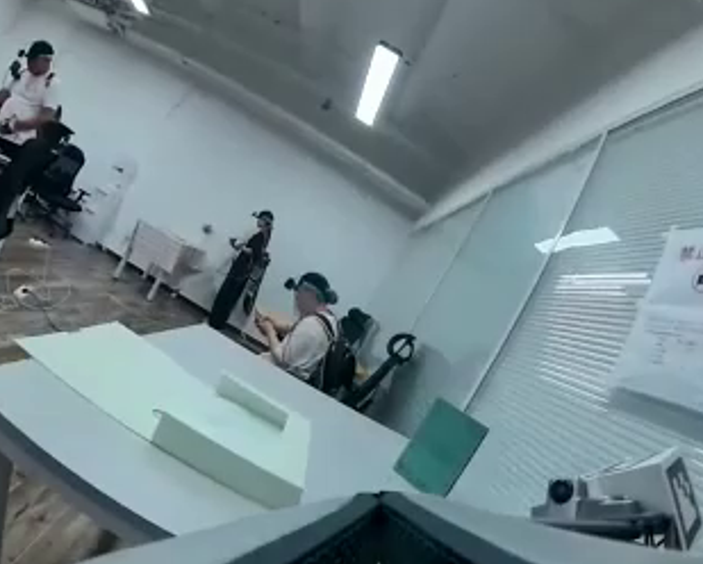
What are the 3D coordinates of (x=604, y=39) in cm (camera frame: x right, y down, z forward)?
(172.7, -179.9, 184.6)

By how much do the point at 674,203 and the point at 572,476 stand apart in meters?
0.850

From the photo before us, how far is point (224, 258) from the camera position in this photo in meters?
4.593

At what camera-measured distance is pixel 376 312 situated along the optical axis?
401.4cm

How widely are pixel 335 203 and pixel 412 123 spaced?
1.493 m

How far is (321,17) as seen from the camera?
3.633m

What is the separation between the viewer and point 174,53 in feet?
13.737

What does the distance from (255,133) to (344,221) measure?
1.817 meters

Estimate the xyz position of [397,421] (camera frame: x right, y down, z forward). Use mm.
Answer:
(232, 730, 1681)

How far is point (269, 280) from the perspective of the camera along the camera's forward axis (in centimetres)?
465.3

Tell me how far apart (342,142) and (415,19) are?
5.828 feet

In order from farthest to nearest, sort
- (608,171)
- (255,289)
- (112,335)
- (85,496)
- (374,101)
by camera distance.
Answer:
(255,289), (374,101), (608,171), (112,335), (85,496)

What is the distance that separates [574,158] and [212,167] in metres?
4.491

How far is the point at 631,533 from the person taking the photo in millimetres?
124

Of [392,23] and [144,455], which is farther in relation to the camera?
[392,23]

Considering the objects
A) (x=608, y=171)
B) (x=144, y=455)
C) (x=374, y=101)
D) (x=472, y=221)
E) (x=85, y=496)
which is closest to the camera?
(x=85, y=496)

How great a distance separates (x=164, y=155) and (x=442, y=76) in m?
3.805

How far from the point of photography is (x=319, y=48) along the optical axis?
4229 mm

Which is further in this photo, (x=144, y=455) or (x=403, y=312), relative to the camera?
(x=403, y=312)

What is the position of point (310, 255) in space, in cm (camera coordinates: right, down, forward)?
(-56.0, -36.2, 471.6)

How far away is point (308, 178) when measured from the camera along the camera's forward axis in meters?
4.798

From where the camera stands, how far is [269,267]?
466.6 cm

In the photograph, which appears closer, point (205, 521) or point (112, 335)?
point (205, 521)
